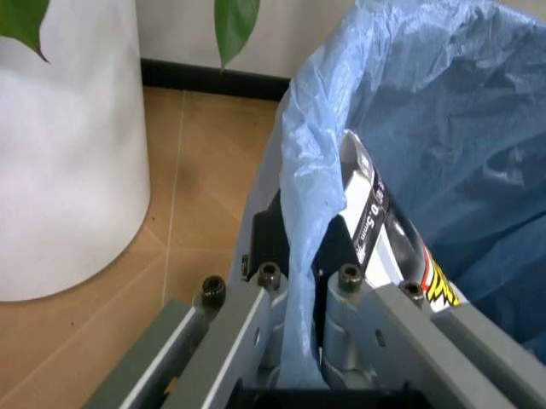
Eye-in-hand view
Find the depth of the spot at (264,220). A rough figure will do.
Answer:
12 centimetres
Find the depth of the spot at (421,170). A rough figure will do.
Answer:
19 centimetres
Find the depth of the spot at (165,133). A rough figure will do.
Answer:
72 centimetres
Find the depth of the spot at (142,192). A rough figure will do.
Answer:
53 centimetres
Find the depth of the spot at (64,195). A rough figure will do.
Answer:
37 centimetres
